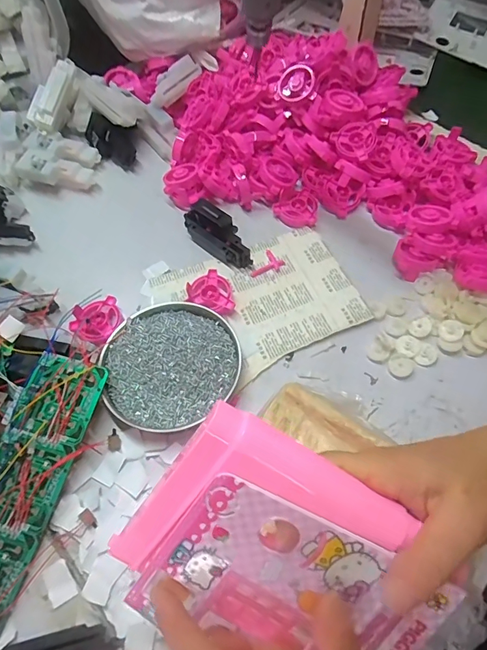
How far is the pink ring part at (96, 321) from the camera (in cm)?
44.9
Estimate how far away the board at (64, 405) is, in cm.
38.1
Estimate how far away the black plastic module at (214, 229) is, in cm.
49.2
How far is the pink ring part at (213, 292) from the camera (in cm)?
46.3
